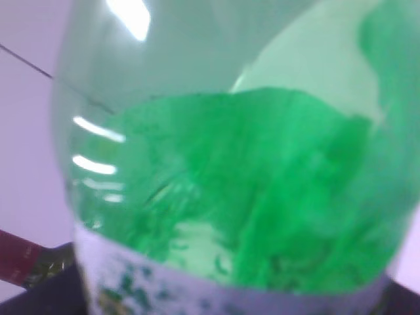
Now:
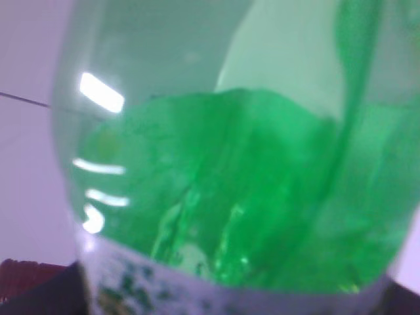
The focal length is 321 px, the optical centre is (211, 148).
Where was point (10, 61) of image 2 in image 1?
[14, 11]
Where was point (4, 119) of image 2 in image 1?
out of view
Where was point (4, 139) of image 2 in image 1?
out of view
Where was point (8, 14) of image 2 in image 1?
out of view
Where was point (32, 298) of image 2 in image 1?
on the gripper
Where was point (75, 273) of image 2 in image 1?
on the gripper
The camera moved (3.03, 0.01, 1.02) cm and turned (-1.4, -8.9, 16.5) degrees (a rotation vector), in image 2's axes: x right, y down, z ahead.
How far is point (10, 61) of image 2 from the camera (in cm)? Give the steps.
Same point in image 1: (14, 11)
Lens distortion: small
Without the rotation = (14, 11) rotated by (1.4, 8.9, -16.5) degrees = (47, 64)
Disparity in x = 47 − 10 = 37 px
Pixels from centre = 47 − 211 = -164 px
Depth = (focal length × move right − pixels from centre × move ahead) ÷ disparity = (321 × 3.03 − (-164) × 1.02) ÷ 37 = (972.63 − (-167.28)) ÷ 37 = 1139.91 ÷ 37 = 30.8 cm
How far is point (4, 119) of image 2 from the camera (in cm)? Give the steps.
Same point in image 1: out of view, so can't triangulate
Depth ≈ 32.3 cm
